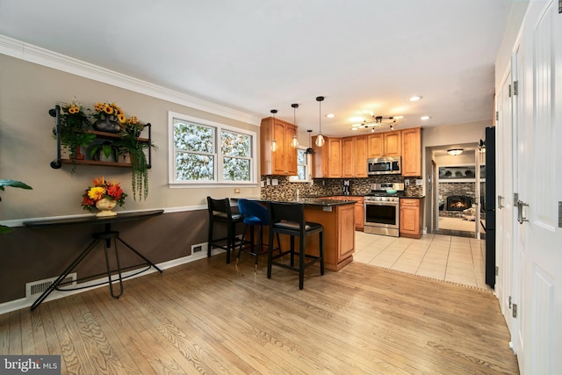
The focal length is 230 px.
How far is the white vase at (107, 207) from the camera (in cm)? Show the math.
Edges: (95, 204), (116, 204)
Real size ≈ 22.5 cm
Size in pixels = 116 − 95 = 21 px
Distance = focal length × real size ÷ size in pixels = 230 × 22.5 ÷ 21 = 246.4 cm
